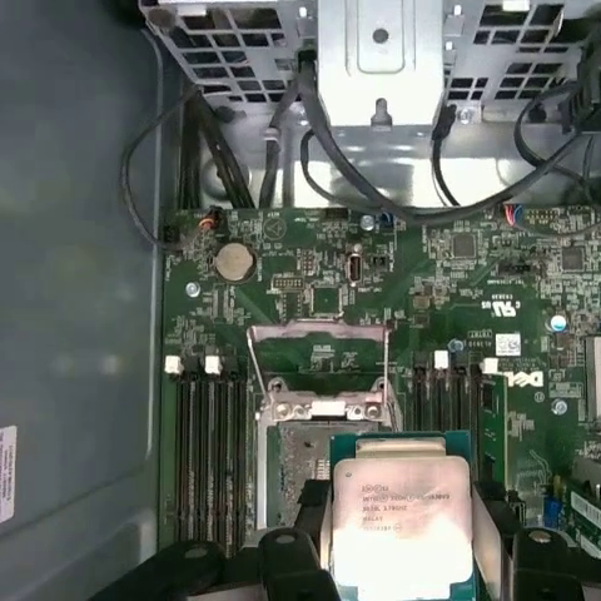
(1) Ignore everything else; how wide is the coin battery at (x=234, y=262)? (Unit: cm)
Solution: That'd be about 2.3 cm.
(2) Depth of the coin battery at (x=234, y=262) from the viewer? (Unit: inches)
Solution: 10.3 in from the camera.
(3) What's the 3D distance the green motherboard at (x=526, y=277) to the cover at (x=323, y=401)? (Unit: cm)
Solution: 12.5 cm or so.
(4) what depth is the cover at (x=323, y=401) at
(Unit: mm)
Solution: That's 253 mm.
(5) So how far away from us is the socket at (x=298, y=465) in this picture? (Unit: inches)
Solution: I'd say 10.1 in.
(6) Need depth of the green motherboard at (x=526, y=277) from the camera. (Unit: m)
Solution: 0.265 m from the camera.
